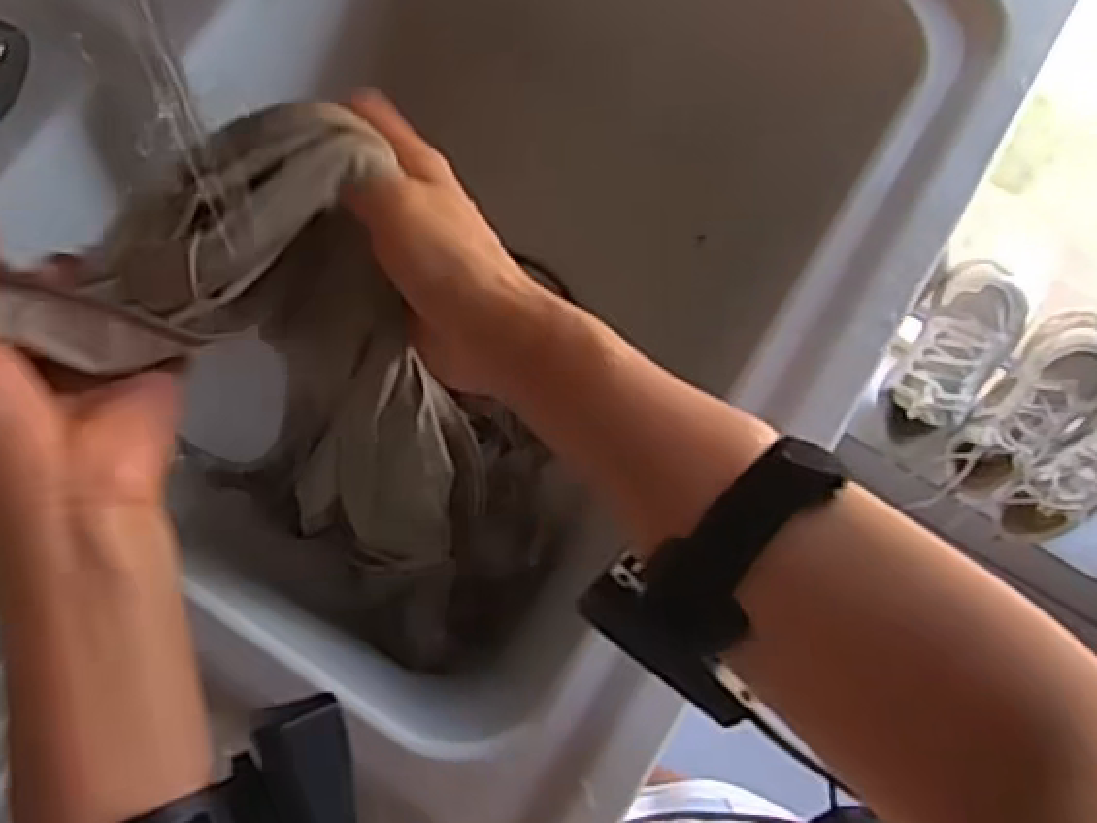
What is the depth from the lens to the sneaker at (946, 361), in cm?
114.9
